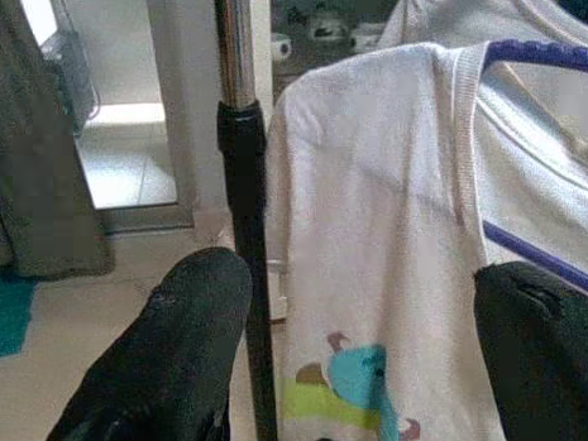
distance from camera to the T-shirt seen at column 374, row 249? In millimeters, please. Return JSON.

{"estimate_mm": 339}

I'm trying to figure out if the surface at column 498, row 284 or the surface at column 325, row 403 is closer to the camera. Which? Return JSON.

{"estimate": "surface at column 498, row 284"}

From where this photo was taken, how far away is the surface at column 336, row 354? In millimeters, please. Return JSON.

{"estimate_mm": 406}

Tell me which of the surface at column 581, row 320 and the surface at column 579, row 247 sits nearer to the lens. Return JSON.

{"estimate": "surface at column 581, row 320"}

